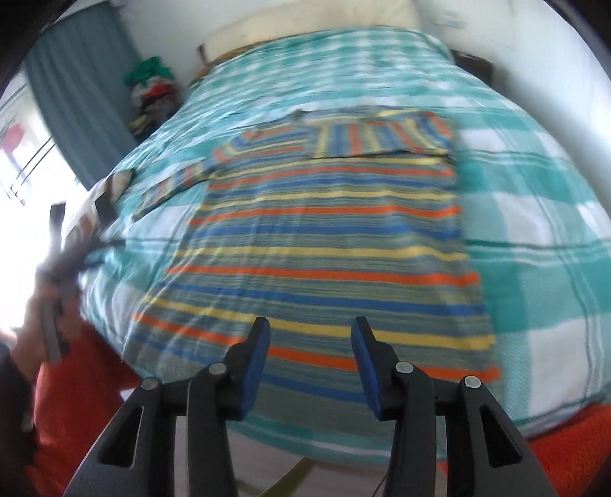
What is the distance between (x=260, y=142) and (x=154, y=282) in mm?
317

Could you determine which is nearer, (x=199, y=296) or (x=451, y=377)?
(x=451, y=377)

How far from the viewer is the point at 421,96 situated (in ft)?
1.248

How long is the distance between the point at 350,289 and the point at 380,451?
138 millimetres

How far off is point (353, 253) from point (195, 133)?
721 millimetres

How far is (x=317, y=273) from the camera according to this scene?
0.218 meters

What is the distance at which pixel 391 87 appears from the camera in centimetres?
45.2

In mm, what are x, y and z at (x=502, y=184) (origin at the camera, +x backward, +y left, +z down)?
(-204, -240, -96)

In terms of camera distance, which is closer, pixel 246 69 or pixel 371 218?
pixel 371 218

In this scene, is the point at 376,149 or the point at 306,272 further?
the point at 376,149

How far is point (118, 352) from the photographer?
22.6 cm

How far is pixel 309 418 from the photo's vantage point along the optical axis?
0.487 ft

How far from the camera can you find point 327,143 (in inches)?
13.19

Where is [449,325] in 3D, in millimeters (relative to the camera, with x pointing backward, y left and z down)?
(-158, -112, 51)

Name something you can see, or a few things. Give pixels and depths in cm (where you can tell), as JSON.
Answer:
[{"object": "bedspread", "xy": [535, 213]}, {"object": "sweater", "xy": [325, 244], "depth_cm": 23.3}]

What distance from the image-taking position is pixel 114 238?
15.87 inches

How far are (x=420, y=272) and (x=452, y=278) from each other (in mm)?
31

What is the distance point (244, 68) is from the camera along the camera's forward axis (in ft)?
3.551
